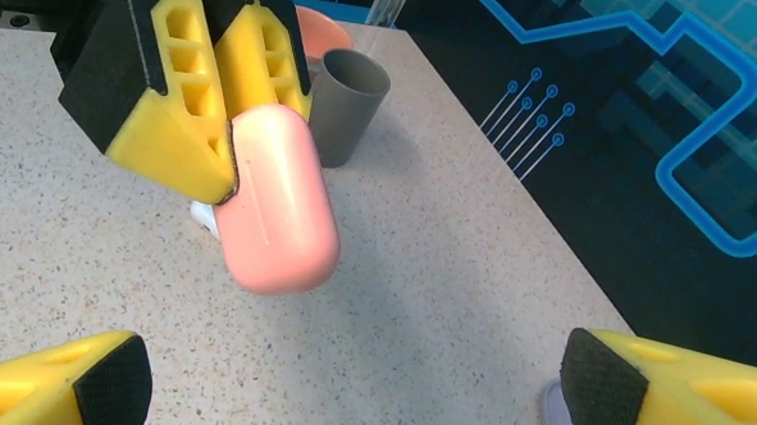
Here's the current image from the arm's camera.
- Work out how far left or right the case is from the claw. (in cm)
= 2.4 to the left
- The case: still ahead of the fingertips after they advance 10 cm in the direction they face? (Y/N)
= N
